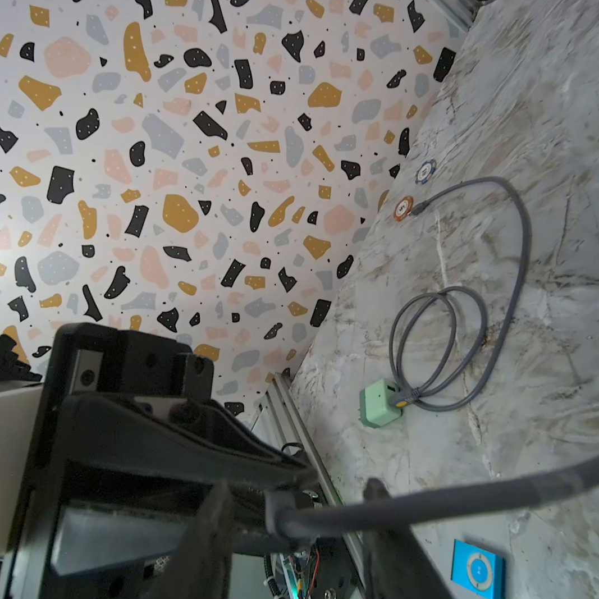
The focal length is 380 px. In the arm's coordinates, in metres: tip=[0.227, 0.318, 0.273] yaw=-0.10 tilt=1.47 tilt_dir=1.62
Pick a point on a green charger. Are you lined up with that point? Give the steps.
Green charger: pixel (378, 402)
Going straight down, the gripper lands: right of the picture
Error right in the picture ≈ -0.167 m
Error up in the picture ≈ 0.228 m
Picture right, in the arm's axes = (cos(yaw), sin(yaw)) = (cos(-0.10), sin(-0.10)) = (0.995, -0.100)
Picture up, in the arm's axes = (-sin(yaw), cos(yaw)) = (0.100, 0.995)
Move = error right × picture right + error up × picture up = -0.167 × (0.995, -0.100) + 0.228 × (0.100, 0.995) = (-0.143, 0.244) m
Goal = tip + move = (0.227, 0.318) + (-0.143, 0.244) = (0.084, 0.562) m
Distance to move = √((-0.143)² + 0.244²) = 0.283 m
Lined up (within 0.02 m)? 0.283 ≥ 0.02, so no
